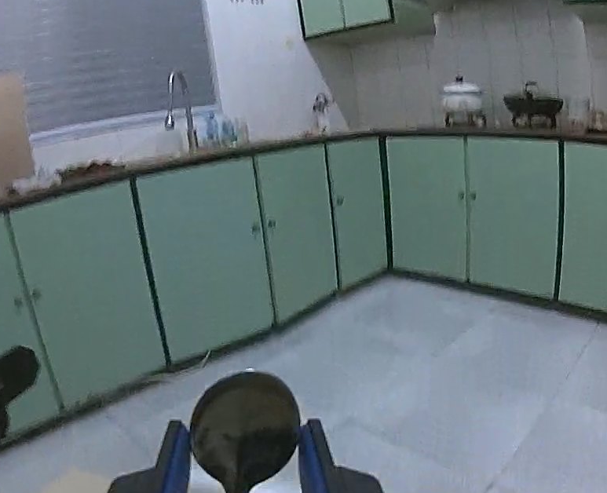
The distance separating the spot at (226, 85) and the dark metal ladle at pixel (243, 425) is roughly 2.45 m.
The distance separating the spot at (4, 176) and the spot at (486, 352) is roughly 1.83 m.
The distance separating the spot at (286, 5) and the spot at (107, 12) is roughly 1.11 m.
